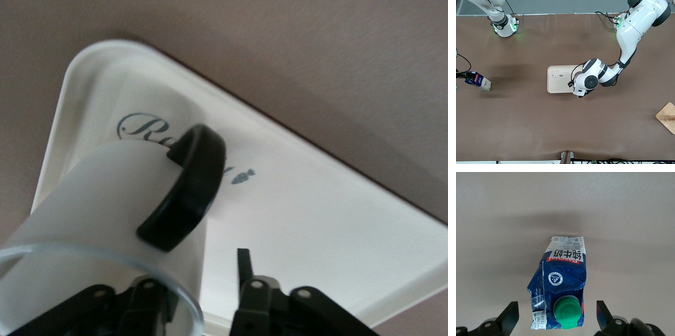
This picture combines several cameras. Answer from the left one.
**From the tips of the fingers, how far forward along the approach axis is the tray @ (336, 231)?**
37 mm

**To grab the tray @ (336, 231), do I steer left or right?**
Right

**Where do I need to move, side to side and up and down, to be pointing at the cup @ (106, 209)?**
Left by 35 mm; up by 53 mm

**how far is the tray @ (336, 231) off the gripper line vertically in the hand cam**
Up by 14 mm

